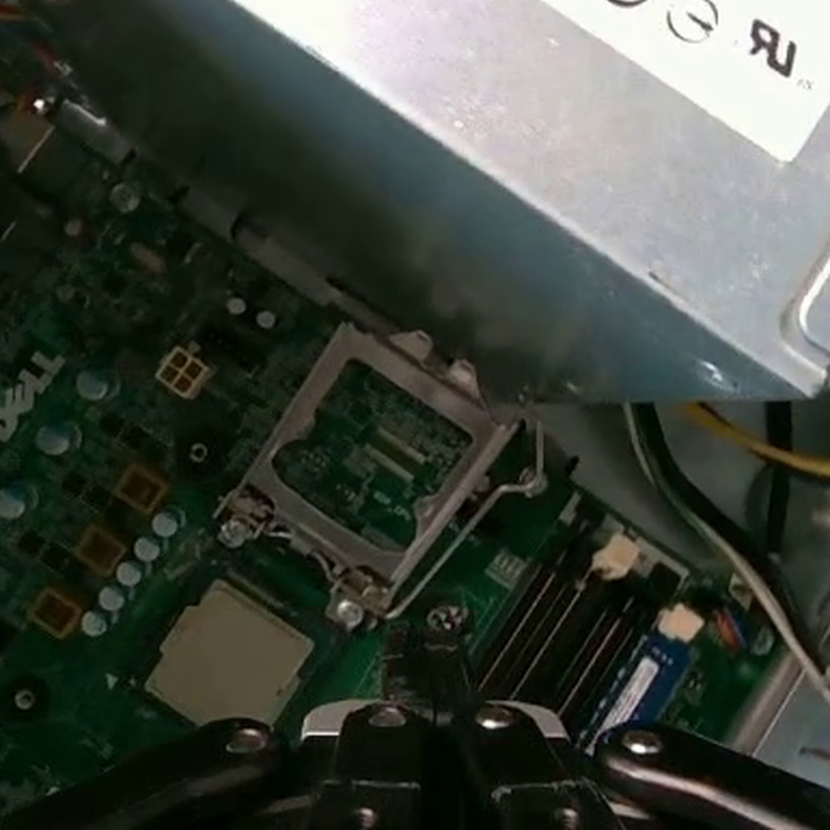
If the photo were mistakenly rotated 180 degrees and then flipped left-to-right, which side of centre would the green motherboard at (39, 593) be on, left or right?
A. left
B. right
A. left

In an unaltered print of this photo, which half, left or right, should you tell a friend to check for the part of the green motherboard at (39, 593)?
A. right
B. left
B. left

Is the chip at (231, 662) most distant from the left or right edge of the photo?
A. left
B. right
B. right

